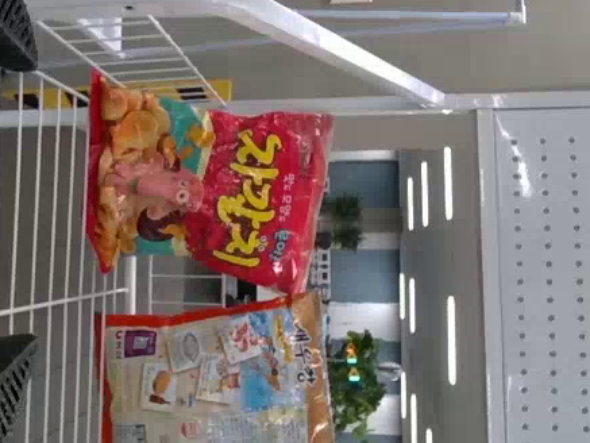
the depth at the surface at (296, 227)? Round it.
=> About 19 in.
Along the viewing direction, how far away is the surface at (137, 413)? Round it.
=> About 18 in.
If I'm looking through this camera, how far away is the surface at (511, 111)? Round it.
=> About 20 in.
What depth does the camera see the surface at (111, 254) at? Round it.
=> About 18 in.
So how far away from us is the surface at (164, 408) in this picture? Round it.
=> About 18 in.
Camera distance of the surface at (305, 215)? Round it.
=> About 19 in.
